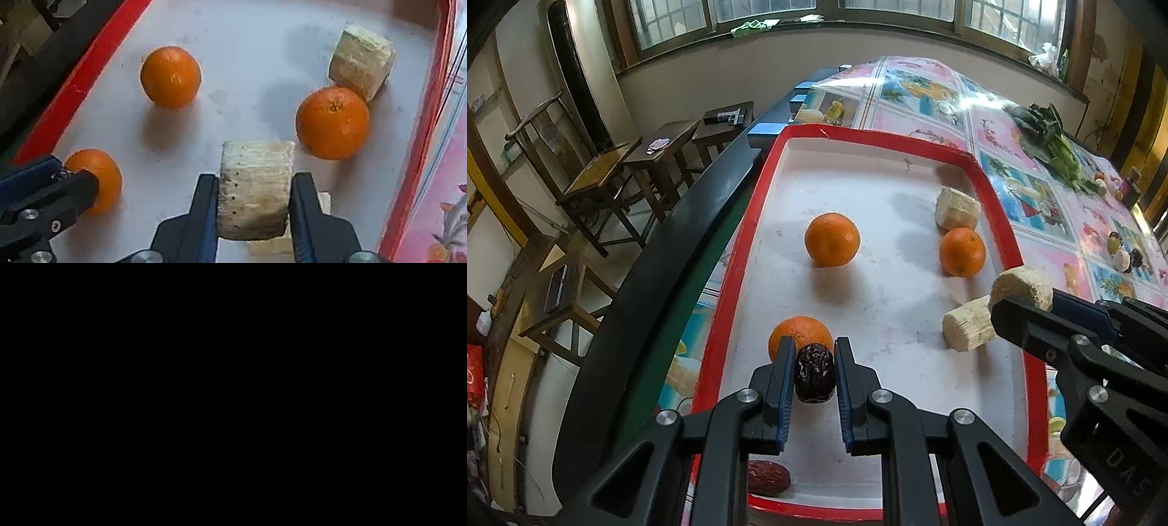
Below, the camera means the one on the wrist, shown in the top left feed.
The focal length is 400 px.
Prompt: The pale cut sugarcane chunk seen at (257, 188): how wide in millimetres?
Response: 18

